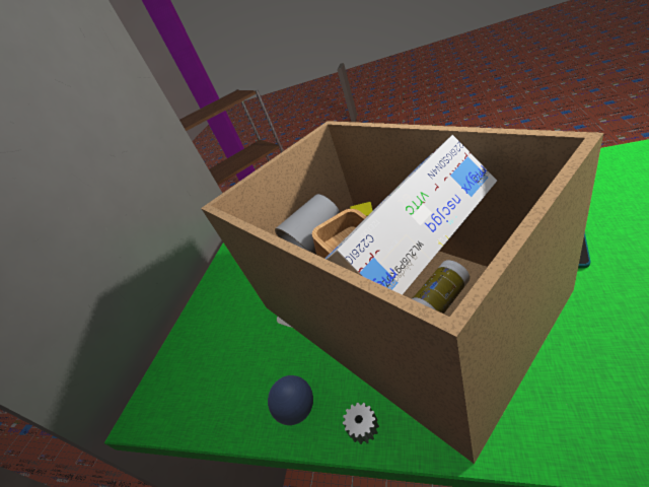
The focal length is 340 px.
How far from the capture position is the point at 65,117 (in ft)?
1.742

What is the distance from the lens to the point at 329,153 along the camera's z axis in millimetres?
585

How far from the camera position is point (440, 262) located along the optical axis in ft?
1.803

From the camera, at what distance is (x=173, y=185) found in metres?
0.731

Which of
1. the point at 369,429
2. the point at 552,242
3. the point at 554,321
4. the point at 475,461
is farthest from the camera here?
the point at 554,321

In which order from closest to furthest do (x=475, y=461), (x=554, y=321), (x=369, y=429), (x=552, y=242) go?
(x=552, y=242) → (x=475, y=461) → (x=369, y=429) → (x=554, y=321)

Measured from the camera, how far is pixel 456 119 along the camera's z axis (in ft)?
7.924

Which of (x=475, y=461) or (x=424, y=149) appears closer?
(x=475, y=461)

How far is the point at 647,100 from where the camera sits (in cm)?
185.4

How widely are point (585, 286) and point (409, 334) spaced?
13.24 inches

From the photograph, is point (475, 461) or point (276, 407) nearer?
point (475, 461)

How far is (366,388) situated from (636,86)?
2.612 m

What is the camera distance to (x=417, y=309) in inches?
9.12

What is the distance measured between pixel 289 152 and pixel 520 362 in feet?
1.348

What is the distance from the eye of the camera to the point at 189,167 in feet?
2.568

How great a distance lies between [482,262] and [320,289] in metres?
0.305

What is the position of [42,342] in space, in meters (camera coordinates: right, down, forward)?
(-0.385, 0.135, 0.463)

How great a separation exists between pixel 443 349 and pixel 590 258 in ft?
1.249

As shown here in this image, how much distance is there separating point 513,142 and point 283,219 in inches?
13.40

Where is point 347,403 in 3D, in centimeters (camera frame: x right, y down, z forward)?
(2.9, 20.1, 42.7)

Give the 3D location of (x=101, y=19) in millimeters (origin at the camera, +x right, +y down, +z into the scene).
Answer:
(-403, -404, 614)

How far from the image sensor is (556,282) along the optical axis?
0.358 m

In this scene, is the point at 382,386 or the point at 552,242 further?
the point at 382,386
